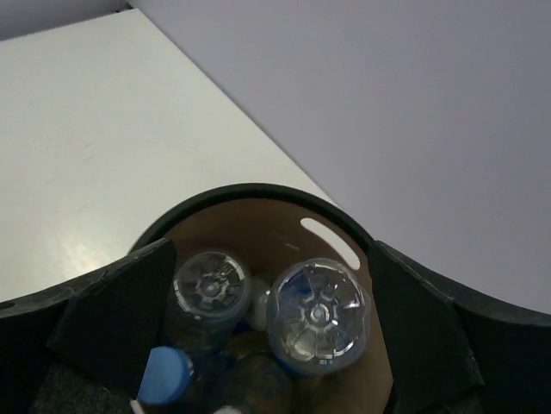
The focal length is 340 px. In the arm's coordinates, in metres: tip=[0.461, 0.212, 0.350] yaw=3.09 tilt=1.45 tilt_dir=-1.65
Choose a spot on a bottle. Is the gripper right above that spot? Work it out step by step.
Bottle: at (209, 295)
Going straight down, the gripper lands at: (238, 316)
Gap right in the picture: about -0.023 m
Gap up in the picture: about 0.014 m
Picture right, in the arm's axes = (cos(yaw), sin(yaw)) = (cos(3.09), sin(3.09)) = (-0.999, 0.052)
Picture up, in the arm's axes = (-sin(yaw), cos(yaw)) = (-0.052, -0.999)
Move = gap right * picture right + gap up * picture up = -0.023 * (-0.999, 0.052) + 0.014 * (-0.052, -0.999) = (0.022, -0.015) m
Goal = tip + move = (0.461, 0.212) + (0.022, -0.015) = (0.483, 0.197) m
Distance to move = sqrt(0.022^2 + (-0.015)^2) = 0.027 m
Lined up (within 0.02 m)? 0.027 >= 0.02, so no
